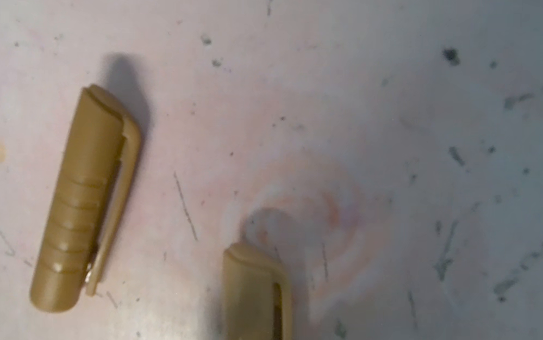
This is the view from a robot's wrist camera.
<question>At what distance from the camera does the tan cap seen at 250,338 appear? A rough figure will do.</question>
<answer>0.09 m</answer>
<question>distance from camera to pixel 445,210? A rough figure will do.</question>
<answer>0.09 m</answer>
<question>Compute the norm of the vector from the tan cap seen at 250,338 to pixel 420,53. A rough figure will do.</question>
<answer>0.07 m</answer>
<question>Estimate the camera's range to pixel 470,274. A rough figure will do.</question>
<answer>0.09 m</answer>
